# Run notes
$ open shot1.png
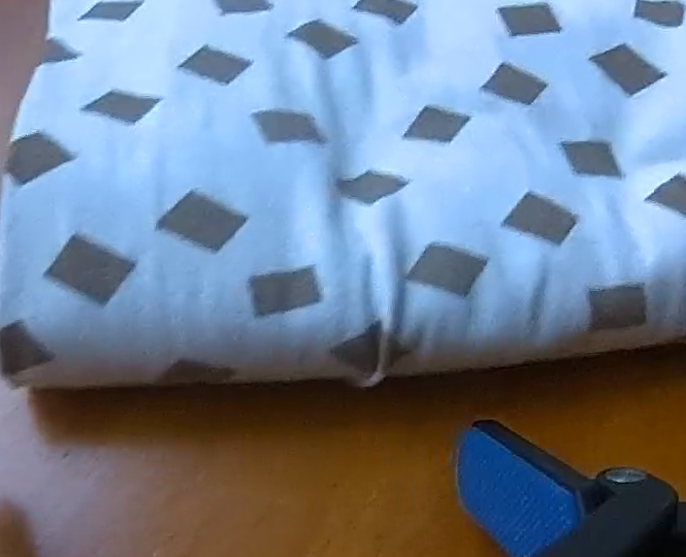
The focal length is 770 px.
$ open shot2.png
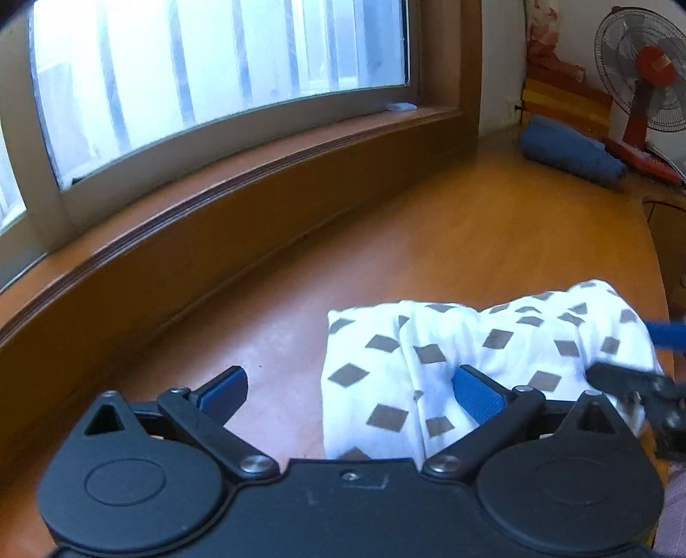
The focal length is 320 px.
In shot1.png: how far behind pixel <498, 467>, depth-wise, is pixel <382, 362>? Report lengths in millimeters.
Estimated 37 millimetres.
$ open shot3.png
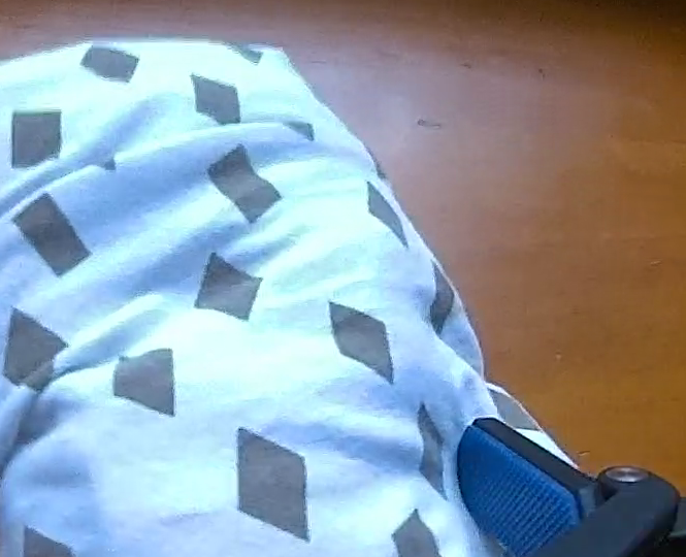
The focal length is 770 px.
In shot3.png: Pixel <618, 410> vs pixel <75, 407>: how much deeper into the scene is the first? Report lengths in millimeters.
Pixel <618, 410> sits 143 millimetres further back.
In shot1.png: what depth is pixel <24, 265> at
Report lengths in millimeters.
Close to 146 millimetres.
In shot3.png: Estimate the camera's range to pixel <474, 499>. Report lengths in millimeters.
The camera is 132 millimetres from pixel <474, 499>.
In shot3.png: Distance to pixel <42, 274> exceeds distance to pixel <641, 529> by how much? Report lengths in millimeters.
It's 39 millimetres farther away.
